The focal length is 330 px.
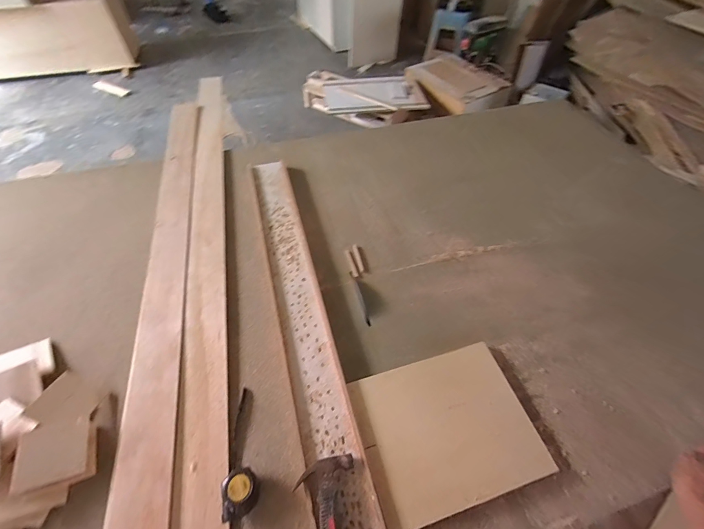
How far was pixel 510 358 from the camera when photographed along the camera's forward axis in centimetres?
70.0

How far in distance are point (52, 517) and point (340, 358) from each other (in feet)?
1.691

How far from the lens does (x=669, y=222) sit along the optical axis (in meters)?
0.922

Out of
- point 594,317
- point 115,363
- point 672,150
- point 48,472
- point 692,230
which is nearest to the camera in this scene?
point 48,472

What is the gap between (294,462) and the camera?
0.582 meters

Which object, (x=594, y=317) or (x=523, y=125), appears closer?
(x=594, y=317)

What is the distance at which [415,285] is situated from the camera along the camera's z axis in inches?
32.00

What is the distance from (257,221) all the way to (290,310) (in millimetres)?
290

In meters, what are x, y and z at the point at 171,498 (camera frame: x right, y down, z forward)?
(-0.296, 0.382, 0.537)

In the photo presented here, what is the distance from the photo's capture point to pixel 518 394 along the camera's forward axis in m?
0.650

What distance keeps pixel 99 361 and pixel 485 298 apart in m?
0.858

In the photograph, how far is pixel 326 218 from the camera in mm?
939

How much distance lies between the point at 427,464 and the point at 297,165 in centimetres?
89.7

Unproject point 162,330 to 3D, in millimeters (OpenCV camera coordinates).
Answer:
(-407, 141, 702)

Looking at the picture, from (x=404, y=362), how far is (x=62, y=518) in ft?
2.058

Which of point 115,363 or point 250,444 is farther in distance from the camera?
point 115,363

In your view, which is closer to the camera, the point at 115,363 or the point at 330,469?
the point at 330,469

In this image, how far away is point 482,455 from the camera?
588 millimetres

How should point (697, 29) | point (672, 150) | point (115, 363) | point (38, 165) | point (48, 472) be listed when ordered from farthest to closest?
point (38, 165) > point (672, 150) > point (697, 29) > point (115, 363) > point (48, 472)

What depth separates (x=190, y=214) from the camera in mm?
904

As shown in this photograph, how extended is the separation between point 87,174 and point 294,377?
2.959ft

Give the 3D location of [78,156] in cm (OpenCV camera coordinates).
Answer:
(-184.7, -72.8, 220.8)

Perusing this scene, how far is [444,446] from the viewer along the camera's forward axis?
1.962 ft
